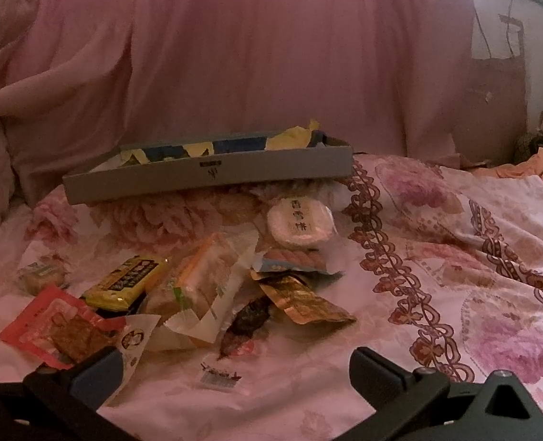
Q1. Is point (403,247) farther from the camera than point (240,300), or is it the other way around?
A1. point (403,247)

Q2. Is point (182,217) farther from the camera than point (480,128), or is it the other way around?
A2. point (480,128)

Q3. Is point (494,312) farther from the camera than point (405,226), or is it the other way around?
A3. point (405,226)

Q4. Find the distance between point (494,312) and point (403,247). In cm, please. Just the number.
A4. 13.8

